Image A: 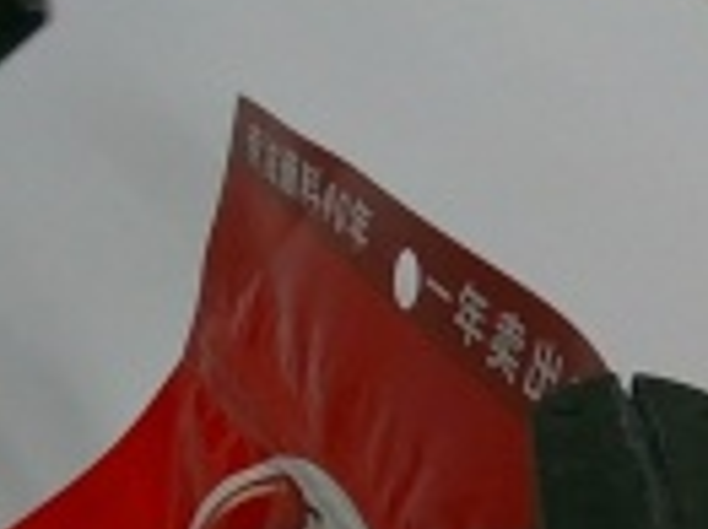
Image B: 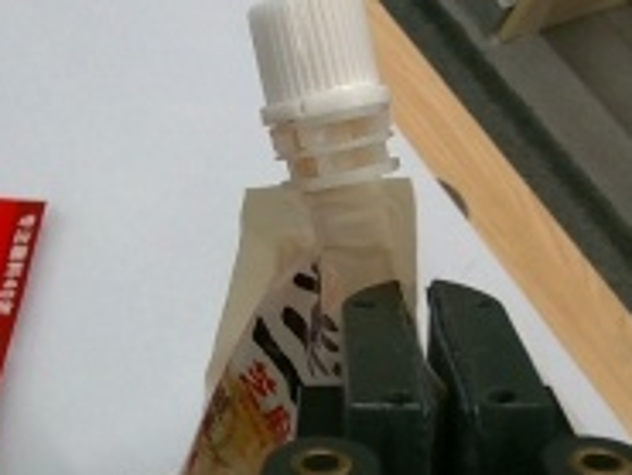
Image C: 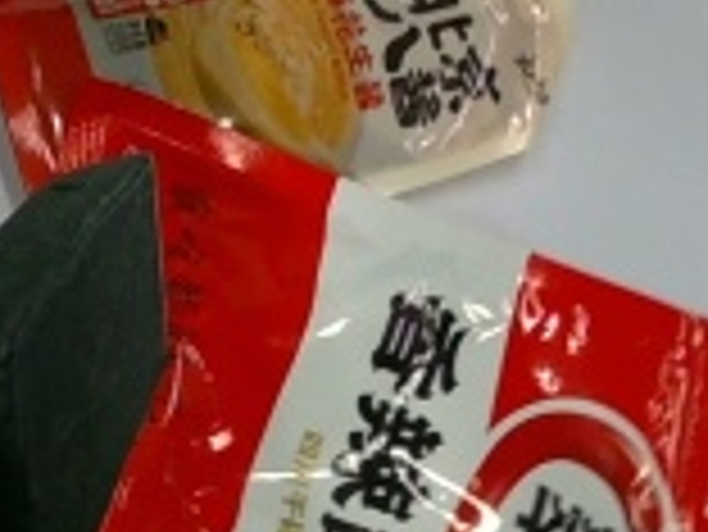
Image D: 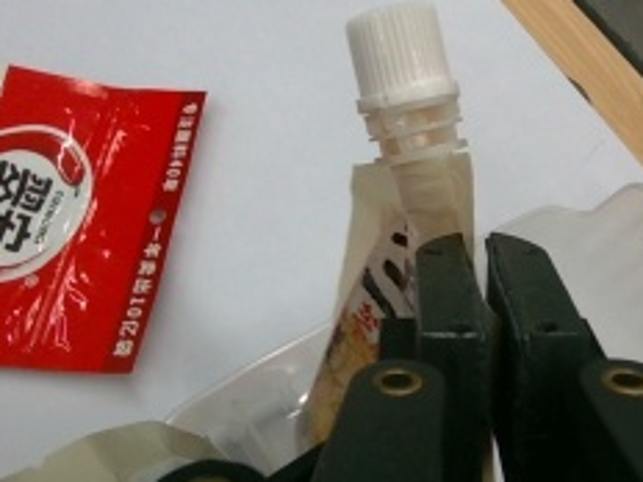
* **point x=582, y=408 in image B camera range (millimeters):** 423
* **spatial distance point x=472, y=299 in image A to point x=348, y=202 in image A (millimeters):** 35
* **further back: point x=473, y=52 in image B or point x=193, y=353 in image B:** point x=473, y=52 in image B
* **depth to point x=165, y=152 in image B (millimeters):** 428
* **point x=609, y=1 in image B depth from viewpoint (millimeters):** 1819
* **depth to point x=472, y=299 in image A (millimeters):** 165
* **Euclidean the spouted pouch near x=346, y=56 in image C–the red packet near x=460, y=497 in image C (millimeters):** 115
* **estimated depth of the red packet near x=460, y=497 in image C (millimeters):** 249
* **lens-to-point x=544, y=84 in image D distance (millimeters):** 393
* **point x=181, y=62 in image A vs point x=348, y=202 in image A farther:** point x=181, y=62 in image A
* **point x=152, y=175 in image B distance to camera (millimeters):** 416
